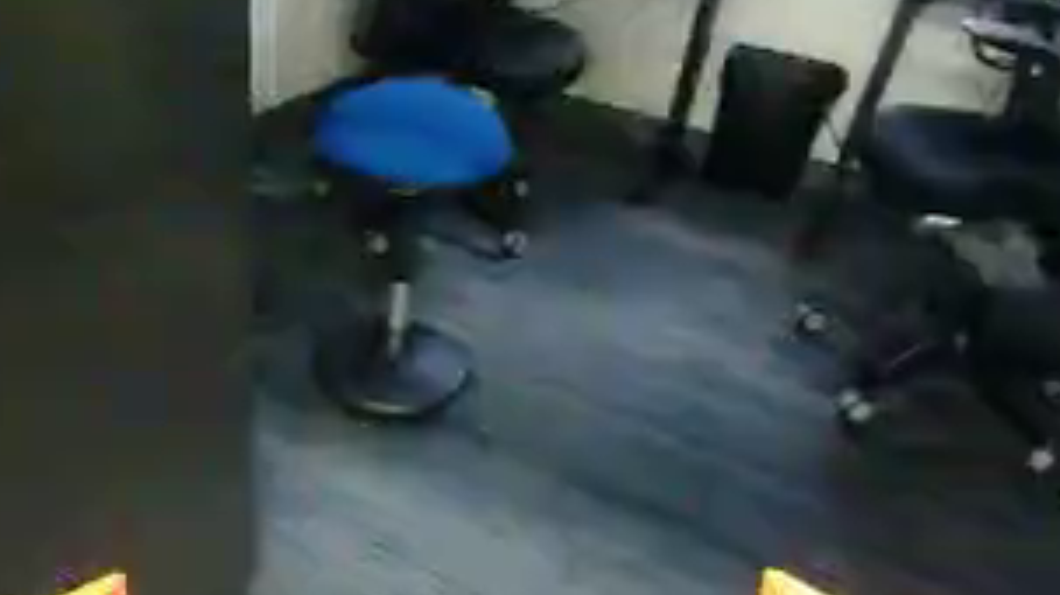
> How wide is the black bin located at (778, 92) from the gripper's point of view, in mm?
304 mm.
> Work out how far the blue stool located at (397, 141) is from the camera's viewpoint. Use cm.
132.4 cm.
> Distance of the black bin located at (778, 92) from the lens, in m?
2.601 m.
